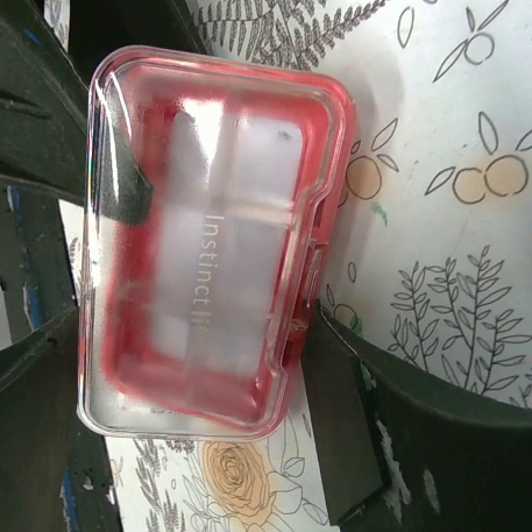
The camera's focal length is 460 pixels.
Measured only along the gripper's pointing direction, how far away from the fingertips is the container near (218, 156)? 0.016 metres ahead.
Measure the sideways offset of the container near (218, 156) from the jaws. Roughly 0.006 metres to the right for the container near (218, 156).
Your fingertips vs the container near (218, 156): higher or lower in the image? The fingertips are lower in the image.
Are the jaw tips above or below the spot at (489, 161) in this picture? The jaw tips appear below the spot at (489, 161) in the picture.
